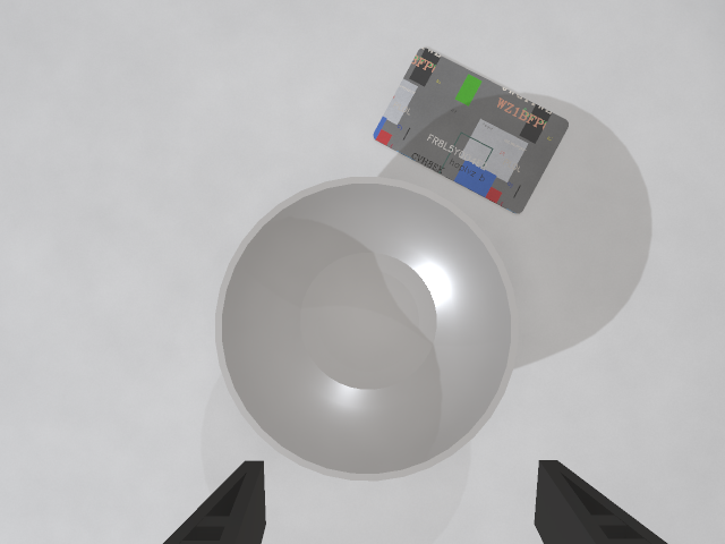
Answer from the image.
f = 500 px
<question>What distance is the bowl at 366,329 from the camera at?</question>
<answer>25.4 cm</answer>
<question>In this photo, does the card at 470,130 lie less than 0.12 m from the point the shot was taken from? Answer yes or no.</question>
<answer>no</answer>
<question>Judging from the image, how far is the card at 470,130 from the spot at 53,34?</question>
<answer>22.9 cm</answer>
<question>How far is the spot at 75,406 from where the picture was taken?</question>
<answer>26.5 cm</answer>
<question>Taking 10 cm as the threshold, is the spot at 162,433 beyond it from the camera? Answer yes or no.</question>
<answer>yes</answer>
